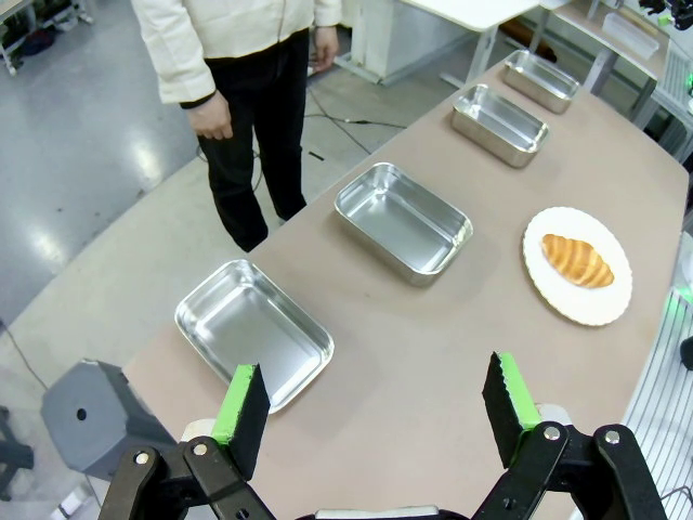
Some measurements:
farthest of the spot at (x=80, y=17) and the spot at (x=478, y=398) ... The spot at (x=80, y=17)
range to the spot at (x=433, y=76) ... 227 centimetres
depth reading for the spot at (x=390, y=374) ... 49 centimetres
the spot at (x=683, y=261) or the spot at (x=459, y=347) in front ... The spot at (x=459, y=347)
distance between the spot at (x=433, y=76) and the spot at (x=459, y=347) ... 223 centimetres
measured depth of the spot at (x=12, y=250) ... 154 centimetres
